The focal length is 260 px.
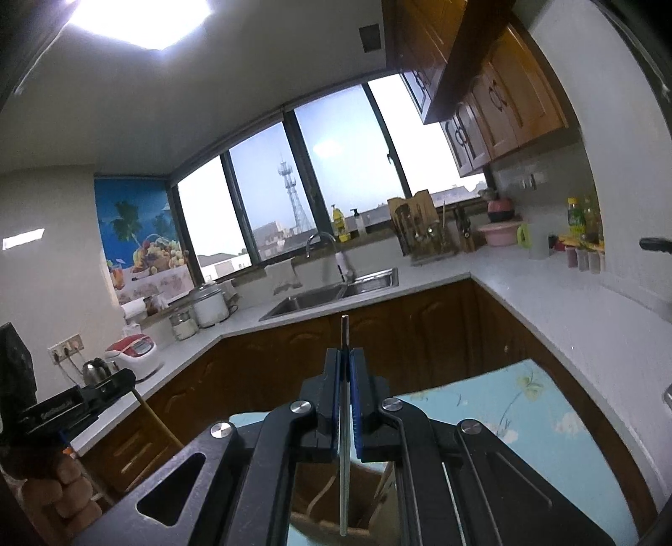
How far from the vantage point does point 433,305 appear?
45.91 inches

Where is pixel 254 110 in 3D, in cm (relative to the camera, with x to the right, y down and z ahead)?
(-68.4, -140.1, 160.4)

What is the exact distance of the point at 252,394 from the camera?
152.8cm

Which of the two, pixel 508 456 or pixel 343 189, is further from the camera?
pixel 343 189

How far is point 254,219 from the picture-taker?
6.658 feet

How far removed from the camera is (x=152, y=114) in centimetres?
103.5

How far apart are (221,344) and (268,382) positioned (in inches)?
14.84

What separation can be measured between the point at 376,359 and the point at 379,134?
157.1 cm

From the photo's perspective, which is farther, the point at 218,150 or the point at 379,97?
the point at 218,150

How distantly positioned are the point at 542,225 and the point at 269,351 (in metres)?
1.536

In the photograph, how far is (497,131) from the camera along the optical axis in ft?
2.581

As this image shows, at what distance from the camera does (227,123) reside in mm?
1625

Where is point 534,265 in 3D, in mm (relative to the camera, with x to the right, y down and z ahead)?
(785, -93, 838)

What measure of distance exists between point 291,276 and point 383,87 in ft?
5.443

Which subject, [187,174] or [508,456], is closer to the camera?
[508,456]

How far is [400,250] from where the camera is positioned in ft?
5.464

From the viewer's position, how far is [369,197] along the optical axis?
180.6 centimetres
